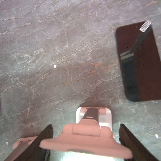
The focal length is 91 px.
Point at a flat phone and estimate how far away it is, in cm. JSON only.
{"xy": [141, 62], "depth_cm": 17.7}
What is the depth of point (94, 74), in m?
0.192
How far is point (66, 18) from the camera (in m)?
0.228
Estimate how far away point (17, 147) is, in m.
0.154
